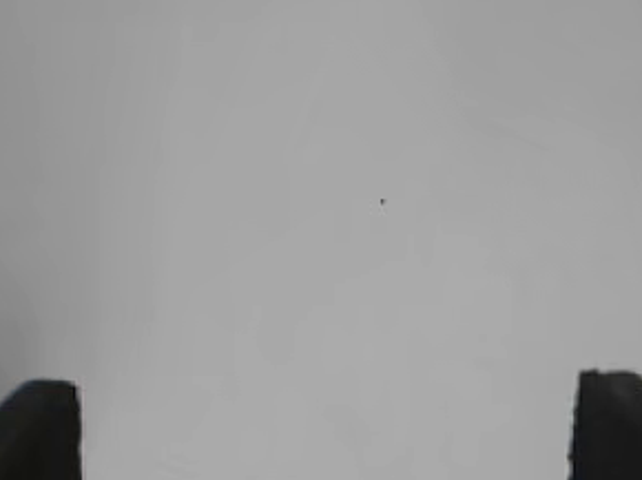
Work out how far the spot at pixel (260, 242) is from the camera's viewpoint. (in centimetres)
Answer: 29.5 centimetres or so.
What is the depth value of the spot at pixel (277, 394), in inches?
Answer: It's about 11.9 inches away.
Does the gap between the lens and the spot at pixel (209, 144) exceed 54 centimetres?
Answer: nope
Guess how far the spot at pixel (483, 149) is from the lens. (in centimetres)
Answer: It's about 27.2 centimetres away.
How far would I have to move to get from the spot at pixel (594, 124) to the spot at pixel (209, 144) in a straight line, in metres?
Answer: It's about 0.102 metres.
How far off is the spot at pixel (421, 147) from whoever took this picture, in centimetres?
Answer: The spot at pixel (421, 147) sits about 27.7 centimetres away.
